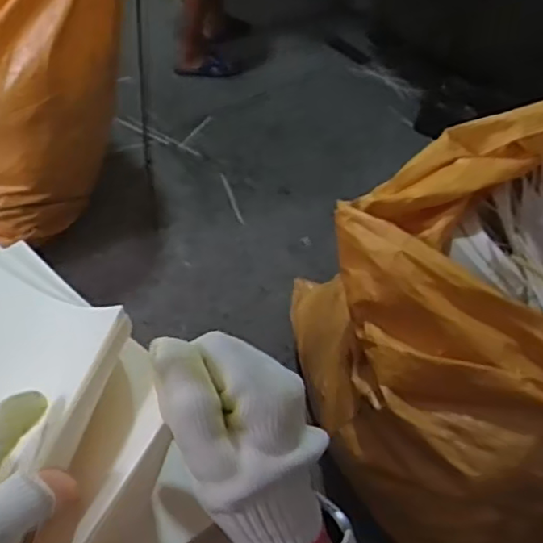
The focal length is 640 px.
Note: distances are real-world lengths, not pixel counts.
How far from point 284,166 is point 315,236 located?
0.367 metres

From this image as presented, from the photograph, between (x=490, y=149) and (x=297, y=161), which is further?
(x=297, y=161)

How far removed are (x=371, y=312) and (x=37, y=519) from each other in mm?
1009

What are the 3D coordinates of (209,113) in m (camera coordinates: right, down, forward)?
(-0.231, -0.540, 2.391)

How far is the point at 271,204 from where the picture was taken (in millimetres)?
2130

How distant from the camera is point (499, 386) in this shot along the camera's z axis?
113.8 cm

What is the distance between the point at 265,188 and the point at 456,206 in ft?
3.198

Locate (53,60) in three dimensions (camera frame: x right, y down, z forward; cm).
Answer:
(-52.8, -49.4, 159.6)

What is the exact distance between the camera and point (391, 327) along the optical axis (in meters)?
1.206

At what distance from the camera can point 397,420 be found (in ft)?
3.941

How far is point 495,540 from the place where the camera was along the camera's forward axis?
130.2 cm

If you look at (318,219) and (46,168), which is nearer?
(46,168)

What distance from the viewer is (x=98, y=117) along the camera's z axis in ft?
5.889

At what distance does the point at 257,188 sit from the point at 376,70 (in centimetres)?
70.2

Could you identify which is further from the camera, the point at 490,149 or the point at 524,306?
the point at 490,149

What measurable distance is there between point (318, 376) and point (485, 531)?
0.484m

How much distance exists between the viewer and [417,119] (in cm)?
231.5

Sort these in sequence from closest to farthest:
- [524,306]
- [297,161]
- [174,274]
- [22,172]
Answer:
[524,306], [22,172], [174,274], [297,161]

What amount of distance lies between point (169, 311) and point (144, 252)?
22.8cm

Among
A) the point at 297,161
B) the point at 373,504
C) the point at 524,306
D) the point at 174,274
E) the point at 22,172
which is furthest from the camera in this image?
the point at 297,161

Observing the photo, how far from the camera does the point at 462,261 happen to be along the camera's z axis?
1.314 m

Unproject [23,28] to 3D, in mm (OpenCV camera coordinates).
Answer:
(-568, -540, 1516)

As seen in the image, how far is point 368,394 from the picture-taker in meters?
1.235
